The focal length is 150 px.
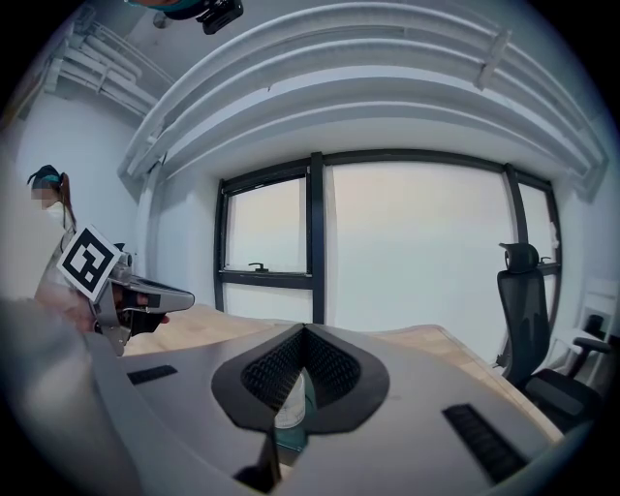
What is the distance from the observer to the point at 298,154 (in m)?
0.92

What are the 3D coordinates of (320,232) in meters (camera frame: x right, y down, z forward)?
(0.077, -0.115, 0.870)

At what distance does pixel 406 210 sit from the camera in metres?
0.81

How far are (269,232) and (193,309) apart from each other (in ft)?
2.36

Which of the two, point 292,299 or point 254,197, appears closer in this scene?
point 292,299

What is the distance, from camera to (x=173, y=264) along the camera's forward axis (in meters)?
0.96

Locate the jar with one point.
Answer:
(289,406)

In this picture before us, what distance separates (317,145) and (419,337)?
3.722 feet

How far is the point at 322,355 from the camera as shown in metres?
0.08

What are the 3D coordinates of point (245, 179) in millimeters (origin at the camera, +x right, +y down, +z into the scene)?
(-510, -593, 1093)

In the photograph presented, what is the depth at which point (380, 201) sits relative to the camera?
860 millimetres

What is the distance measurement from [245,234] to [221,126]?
0.85 meters

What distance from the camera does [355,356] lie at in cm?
6.2

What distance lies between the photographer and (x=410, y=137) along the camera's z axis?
647 mm

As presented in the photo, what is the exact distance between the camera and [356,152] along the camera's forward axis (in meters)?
0.86

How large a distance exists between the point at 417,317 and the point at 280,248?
103.0 centimetres

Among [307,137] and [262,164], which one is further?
[262,164]

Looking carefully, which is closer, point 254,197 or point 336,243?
point 336,243
